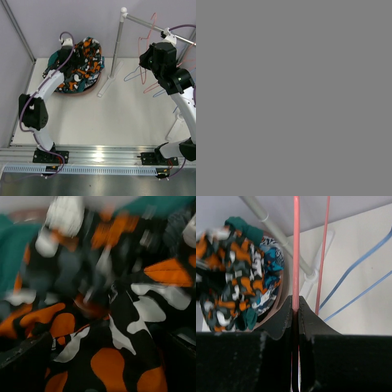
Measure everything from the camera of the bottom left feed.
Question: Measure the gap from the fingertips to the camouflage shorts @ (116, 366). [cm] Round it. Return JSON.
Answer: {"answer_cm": 4}

